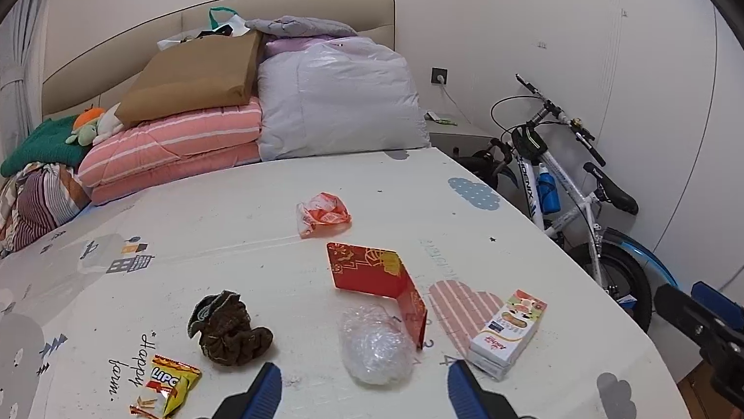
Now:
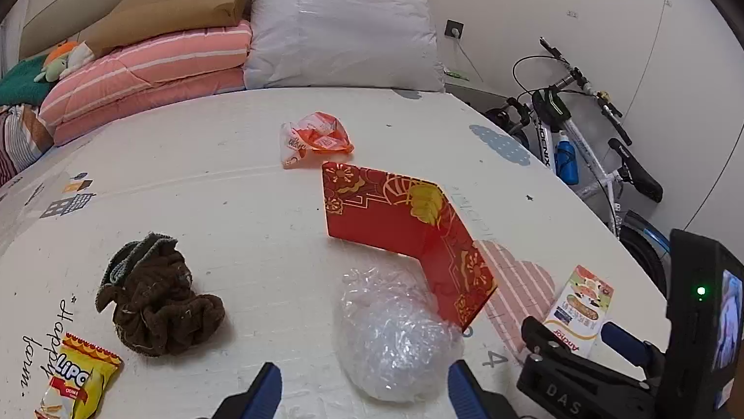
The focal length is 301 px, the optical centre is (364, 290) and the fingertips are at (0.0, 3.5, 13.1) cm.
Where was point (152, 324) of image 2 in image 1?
[230, 344]
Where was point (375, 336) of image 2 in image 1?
[361, 345]
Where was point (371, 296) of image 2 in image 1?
[359, 323]
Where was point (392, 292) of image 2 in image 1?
[372, 320]
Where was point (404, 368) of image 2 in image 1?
[378, 361]
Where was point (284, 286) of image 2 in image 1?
[308, 321]
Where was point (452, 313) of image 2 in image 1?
[414, 331]
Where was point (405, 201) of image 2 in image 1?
[379, 263]
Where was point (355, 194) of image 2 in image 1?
[349, 261]
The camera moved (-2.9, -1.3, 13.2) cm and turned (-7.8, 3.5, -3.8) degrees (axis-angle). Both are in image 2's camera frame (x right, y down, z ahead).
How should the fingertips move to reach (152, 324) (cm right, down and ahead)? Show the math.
Same point in image 1: (230, 344)
Lens distortion: too large to triangulate
Depth ≈ 14.6 cm
Right of the camera ≈ -12.7 cm
Down from the camera ≈ 2.0 cm
Offset = (right, down, depth) - fingertips = (-12.7, 2.0, 14.6) - (0.0, 3.5, 13.1) = (-12.7, -1.5, 1.5) cm
Between the fingers? no
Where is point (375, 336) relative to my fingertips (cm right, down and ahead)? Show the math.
Same point in image 1: (361, 345)
Lens distortion: small
Without the rotation = (361, 345) rotated by (7.8, -3.5, 3.8) degrees = (340, 303)
Shift in x = 340 - 375 = -35 px
Pixels from centre = 340 - 364 = -24 px
Depth = (focal length · move right - pixels from centre · move ahead) / shift = (301 · (-2.9) - (-24) · 13.2) / (-35) = (-872.9 - (-316.8)) / (-35) = -556.1 / (-35) = 15.9 cm
Right of the camera = (x - centre x) · depth / focal length = (375 - 364) · 15.9 / 301 = 0.6 cm
Down from the camera = (y - centre y) · depth / focal length = (336 - 290) · 15.9 / 301 = 2.4 cm
Offset = (right, down, depth) - fingertips = (0.6, 2.4, 15.9) - (0.0, 3.5, 13.1) = (0.6, -1.1, 2.8) cm
Between the fingers? no
